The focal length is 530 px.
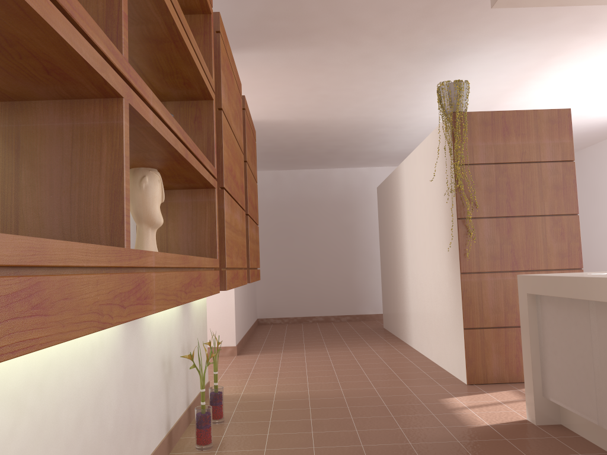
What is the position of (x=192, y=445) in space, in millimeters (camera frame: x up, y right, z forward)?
(-1113, -568, 2685)

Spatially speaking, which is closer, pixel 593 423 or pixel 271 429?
pixel 593 423

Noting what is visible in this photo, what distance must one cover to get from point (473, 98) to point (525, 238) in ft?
6.29

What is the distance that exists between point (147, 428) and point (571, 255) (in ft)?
10.3

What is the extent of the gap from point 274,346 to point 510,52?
3.84 metres

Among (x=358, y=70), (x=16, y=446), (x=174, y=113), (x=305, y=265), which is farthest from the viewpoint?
(x=305, y=265)

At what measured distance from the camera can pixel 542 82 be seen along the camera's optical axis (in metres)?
4.83

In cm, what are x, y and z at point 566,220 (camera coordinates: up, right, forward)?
(5, 194, 387)

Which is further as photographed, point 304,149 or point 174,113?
point 304,149

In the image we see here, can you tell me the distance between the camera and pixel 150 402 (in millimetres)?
2304

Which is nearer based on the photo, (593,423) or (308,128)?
(593,423)

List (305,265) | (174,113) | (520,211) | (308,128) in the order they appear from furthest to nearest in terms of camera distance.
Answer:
(305,265) → (308,128) → (520,211) → (174,113)

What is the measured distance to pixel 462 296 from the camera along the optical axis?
3817 mm

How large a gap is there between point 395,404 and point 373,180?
18.7 feet

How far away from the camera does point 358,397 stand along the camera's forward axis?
11.6ft

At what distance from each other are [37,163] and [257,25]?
2854 millimetres

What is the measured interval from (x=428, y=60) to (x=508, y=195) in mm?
1255

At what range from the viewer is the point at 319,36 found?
3688 mm

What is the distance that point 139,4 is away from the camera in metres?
1.27

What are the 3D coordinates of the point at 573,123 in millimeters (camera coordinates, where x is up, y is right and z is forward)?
(1253, 3253, 6334)

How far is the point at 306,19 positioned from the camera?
3427 mm

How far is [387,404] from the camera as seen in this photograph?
3.32m

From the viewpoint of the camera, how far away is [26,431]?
127 centimetres
